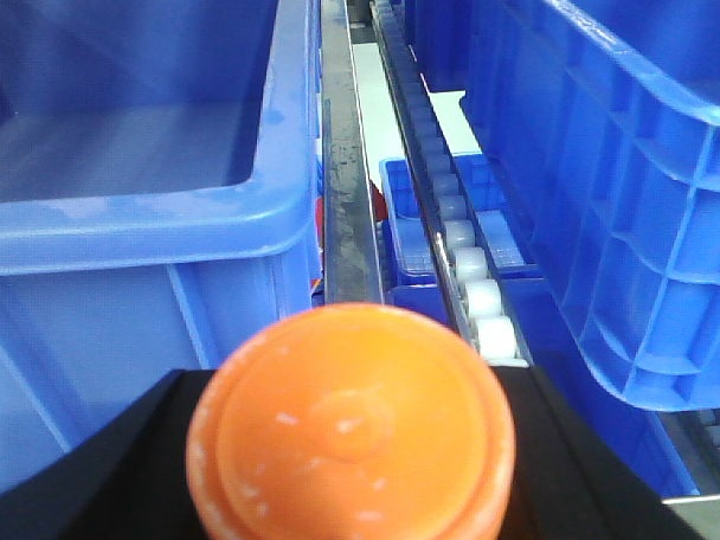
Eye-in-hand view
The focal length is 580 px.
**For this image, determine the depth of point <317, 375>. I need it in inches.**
3.3 in

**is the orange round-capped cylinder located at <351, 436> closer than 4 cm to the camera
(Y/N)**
N

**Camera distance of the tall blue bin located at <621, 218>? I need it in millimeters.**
285 mm

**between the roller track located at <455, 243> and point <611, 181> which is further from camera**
the roller track located at <455, 243>

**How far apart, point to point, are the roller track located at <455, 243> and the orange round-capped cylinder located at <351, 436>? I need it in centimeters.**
37.1 cm

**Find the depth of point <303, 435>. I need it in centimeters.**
7.8 cm

